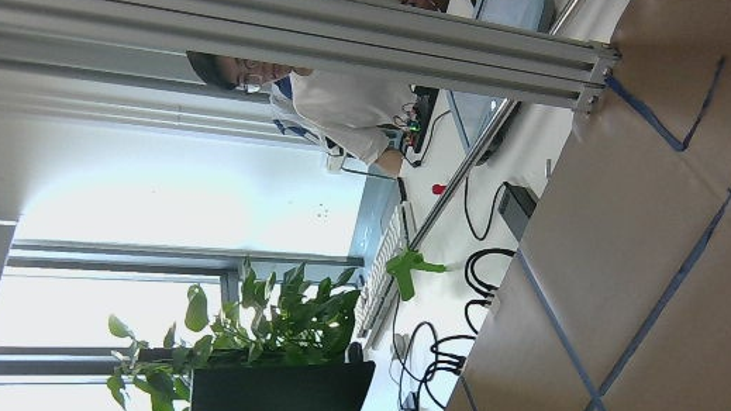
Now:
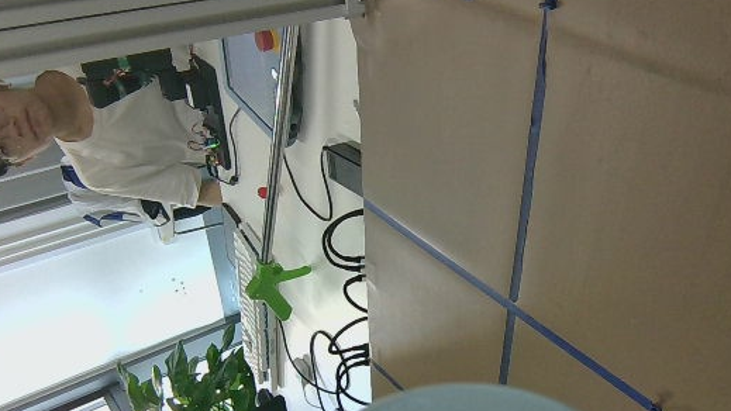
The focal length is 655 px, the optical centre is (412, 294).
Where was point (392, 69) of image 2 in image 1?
[589, 165]
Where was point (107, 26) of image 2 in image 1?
[391, 60]
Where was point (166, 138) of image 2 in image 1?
[377, 100]
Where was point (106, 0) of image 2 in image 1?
[399, 42]
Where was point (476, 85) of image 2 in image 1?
[650, 216]
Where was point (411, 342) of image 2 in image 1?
[501, 379]
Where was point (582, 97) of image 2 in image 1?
[727, 275]
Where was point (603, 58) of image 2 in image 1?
out of view
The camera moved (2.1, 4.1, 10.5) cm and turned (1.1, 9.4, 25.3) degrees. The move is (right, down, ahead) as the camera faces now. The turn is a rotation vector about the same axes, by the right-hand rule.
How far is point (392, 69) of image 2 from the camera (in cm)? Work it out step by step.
Match in image 1: (589, 165)
Lens distortion: small
With the camera's turn undone = (589, 165) rotated by (-1.1, -9.4, -25.3) degrees = (414, 142)
Parallax in y = 142 − 69 = 73 px
Pixels from centre = 142 − 294 = -152 px
Depth = (focal length × move down − pixels from centre × move ahead) ÷ parallax = (655 × 4.1 − (-152) × 10.5) ÷ 73 = (2685.5 − (-1596)) ÷ 73 = 4281.5 ÷ 73 = 58.7 cm
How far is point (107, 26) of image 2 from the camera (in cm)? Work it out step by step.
Match in image 1: (391, 60)
Lens distortion: small
With the camera's turn undone = (391, 60) rotated by (-1.1, -9.4, -25.3) degrees = (187, 123)
Parallax in y = 123 − 26 = 97 px
Pixels from centre = 123 − 294 = -171 px
Depth = (focal length × move down − pixels from centre × move ahead) ÷ parallax = (655 × 4.1 − (-171) × 10.5) ÷ 97 = (2685.5 − (-1795.5)) ÷ 97 = 4481 ÷ 97 = 46.2 cm
